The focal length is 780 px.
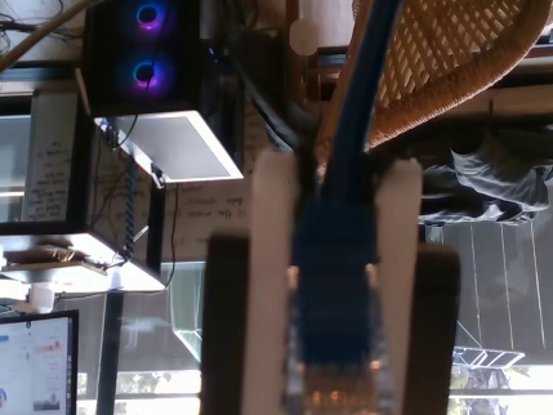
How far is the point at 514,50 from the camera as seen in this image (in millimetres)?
1121

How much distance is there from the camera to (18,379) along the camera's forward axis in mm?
1917

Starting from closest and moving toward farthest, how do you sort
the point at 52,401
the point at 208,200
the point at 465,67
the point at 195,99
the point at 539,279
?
1. the point at 465,67
2. the point at 195,99
3. the point at 52,401
4. the point at 208,200
5. the point at 539,279

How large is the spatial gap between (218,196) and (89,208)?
74.4 centimetres

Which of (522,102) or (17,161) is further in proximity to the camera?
(17,161)

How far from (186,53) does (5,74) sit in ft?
3.45

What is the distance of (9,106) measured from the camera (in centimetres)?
258.1

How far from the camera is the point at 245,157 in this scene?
7.635 feet

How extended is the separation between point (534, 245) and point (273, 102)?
135.2 centimetres

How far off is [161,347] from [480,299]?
1139 millimetres

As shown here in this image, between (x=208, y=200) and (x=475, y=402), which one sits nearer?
(x=208, y=200)

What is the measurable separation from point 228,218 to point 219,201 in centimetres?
5.8

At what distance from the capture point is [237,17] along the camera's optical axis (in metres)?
2.14

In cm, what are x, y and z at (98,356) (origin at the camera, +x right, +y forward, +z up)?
(-53.2, 239.8, -44.6)

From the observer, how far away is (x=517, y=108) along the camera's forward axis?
6.139 ft

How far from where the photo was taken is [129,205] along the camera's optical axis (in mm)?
2044

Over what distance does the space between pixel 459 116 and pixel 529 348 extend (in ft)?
3.87

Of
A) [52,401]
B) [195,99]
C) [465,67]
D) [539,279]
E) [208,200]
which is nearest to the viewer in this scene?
[465,67]

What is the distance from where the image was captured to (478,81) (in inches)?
43.33

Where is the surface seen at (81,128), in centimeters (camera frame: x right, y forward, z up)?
(-40.7, 167.0, 16.6)

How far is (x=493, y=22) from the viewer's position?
1.19 m

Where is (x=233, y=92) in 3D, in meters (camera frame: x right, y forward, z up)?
(-0.118, 2.188, 0.321)

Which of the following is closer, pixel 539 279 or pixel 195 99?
pixel 195 99
